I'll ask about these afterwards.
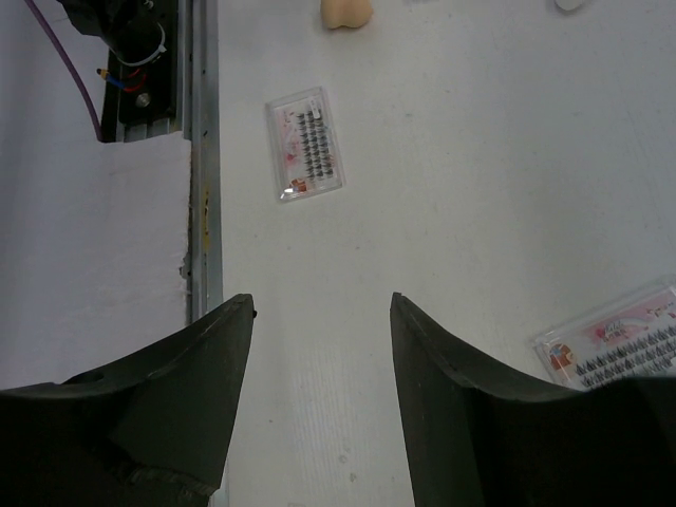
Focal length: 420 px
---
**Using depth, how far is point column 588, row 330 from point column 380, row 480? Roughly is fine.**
20 centimeters

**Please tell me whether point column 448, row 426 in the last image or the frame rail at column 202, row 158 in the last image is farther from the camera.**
The frame rail at column 202, row 158 in the last image

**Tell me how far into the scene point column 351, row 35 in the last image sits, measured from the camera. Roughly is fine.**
45 centimeters

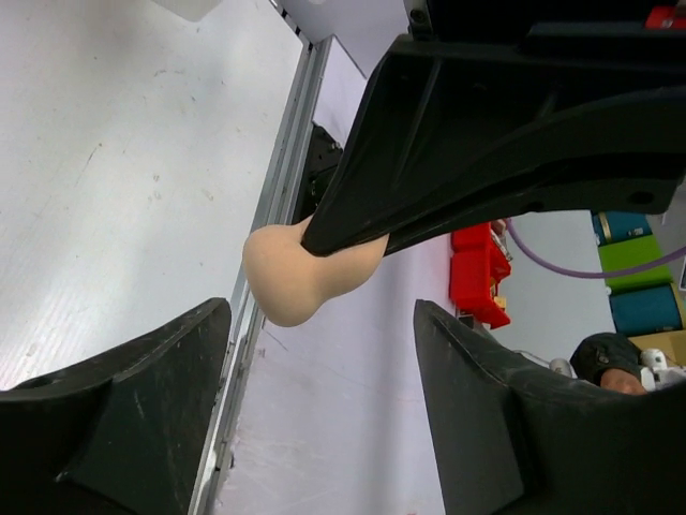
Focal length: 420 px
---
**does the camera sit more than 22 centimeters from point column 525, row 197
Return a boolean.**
False

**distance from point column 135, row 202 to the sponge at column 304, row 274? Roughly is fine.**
24 centimeters

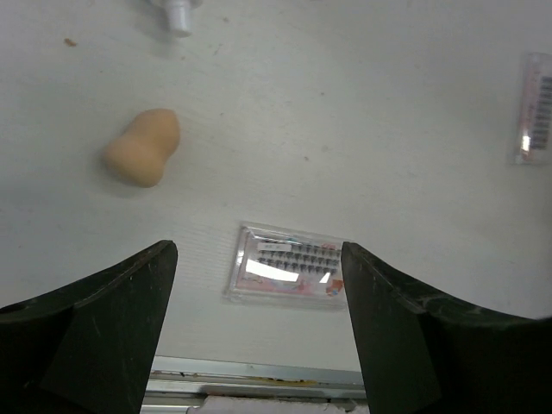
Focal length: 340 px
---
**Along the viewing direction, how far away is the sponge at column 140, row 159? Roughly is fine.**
21 centimeters

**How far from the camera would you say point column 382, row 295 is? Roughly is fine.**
9 centimeters

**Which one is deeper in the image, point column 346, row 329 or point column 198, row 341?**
Point column 346, row 329

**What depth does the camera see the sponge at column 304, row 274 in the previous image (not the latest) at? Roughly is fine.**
15 centimeters

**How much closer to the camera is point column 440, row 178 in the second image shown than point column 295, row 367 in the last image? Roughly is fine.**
18 centimeters

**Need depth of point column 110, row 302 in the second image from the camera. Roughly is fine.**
30 centimeters

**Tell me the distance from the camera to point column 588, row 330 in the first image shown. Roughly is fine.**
32 centimeters

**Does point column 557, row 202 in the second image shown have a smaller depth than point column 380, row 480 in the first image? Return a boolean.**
True

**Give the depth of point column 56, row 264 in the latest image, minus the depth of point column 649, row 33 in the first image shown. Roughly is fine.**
-14 centimeters

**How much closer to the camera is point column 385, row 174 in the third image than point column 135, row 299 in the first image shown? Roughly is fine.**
9 centimeters

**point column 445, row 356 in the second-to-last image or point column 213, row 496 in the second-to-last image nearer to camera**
Point column 445, row 356 in the second-to-last image

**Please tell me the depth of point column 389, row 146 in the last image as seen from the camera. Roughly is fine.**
32 centimeters

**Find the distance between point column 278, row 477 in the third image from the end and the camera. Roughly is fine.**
34 centimeters

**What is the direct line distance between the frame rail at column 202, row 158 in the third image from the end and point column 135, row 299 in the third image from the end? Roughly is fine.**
17 centimeters

